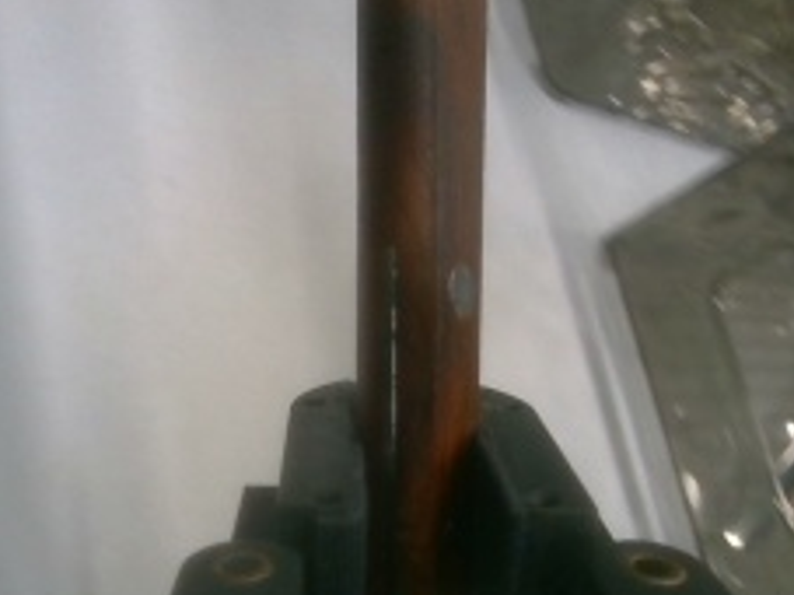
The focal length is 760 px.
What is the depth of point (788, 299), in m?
0.210
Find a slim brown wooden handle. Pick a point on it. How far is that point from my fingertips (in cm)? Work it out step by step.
Where the fingertips would meet: at (398, 441), depth ≈ 11.2 cm
Slim brown wooden handle: at (424, 12), depth ≈ 7.6 cm
Forward = object depth - fingertip depth = 7.6 - 11.2 = -3.6 cm
Right of the fingertips ≈ 0.0 cm
Down from the fingertips ≈ -4.5 cm
Straight-line distance = √(forward² + right² + down²) = √((-3.6)² + 0.0² + (-4.5)²) = 5.8 cm
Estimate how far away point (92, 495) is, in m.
0.143
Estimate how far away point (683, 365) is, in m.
0.236
